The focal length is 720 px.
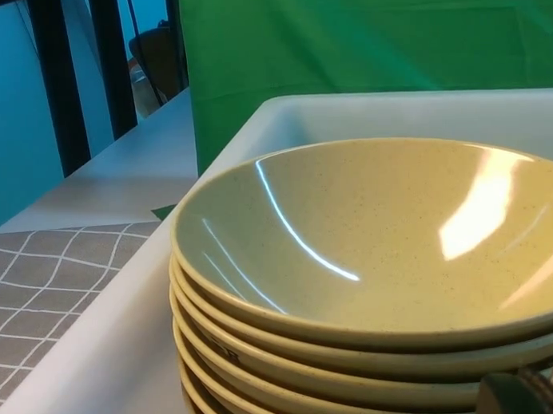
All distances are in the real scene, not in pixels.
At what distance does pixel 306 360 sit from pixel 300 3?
48.7cm

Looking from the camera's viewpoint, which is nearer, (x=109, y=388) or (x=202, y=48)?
(x=109, y=388)

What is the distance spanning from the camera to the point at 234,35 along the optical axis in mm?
743

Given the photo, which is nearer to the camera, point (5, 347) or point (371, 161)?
point (371, 161)

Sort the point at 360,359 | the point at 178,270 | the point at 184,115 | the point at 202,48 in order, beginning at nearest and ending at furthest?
the point at 360,359 < the point at 178,270 < the point at 202,48 < the point at 184,115

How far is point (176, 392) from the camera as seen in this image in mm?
405

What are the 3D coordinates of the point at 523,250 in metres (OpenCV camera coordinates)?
(0.137, 0.024, 0.403)

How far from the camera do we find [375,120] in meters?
0.687

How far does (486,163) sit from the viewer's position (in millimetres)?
443

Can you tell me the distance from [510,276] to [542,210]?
40mm

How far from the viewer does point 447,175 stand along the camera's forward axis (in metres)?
0.454

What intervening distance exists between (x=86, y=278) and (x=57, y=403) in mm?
428

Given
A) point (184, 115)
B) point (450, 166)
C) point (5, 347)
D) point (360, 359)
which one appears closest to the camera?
point (360, 359)

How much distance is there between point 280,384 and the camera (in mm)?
306

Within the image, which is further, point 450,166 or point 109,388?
point 450,166

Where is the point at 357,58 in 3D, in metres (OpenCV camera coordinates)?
(0.079, -0.145, 0.713)

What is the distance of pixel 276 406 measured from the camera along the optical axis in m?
0.309

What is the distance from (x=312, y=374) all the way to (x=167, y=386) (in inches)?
5.27

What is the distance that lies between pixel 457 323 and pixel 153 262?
6.76 inches

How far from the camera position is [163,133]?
1.142 metres

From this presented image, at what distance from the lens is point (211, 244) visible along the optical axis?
0.410 metres

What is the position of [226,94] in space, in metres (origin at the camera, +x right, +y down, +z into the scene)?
(-0.053, -0.120, 0.776)

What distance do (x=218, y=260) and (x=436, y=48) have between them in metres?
0.377
